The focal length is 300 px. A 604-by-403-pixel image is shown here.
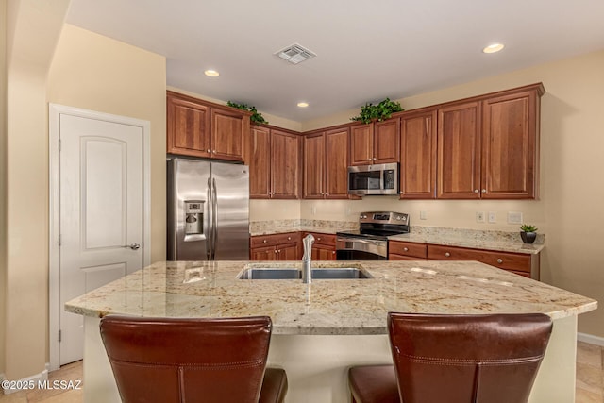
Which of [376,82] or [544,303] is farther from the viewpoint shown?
[376,82]

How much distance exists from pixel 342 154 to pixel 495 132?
77.0 inches

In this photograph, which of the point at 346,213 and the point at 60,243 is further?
the point at 346,213

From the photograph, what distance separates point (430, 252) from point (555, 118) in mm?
1824

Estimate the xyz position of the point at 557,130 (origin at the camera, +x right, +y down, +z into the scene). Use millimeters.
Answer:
(2562, -710, 3016)

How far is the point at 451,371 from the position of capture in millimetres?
812

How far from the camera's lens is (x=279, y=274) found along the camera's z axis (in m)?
1.82

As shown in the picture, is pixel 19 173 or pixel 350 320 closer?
pixel 350 320

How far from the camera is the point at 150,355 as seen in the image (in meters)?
0.79

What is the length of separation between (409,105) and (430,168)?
1.04 metres

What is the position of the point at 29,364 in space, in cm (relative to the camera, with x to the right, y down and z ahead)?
(-198, 118, 218)

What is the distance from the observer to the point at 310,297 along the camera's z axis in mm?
1289

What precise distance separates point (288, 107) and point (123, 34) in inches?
93.0

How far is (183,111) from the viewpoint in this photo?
10.7 feet

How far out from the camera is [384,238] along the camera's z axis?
3629mm

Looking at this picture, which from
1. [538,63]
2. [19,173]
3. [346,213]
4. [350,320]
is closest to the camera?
[350,320]

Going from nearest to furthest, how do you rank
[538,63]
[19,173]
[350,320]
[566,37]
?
[350,320]
[19,173]
[566,37]
[538,63]

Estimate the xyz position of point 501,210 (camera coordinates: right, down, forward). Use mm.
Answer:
(2220, 105, 3342)

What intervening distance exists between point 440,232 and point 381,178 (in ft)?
3.26

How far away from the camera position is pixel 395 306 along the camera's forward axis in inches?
46.4

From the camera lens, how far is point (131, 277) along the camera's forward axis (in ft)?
5.30

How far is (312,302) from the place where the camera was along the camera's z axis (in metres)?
1.23

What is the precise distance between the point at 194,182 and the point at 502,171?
10.4 ft
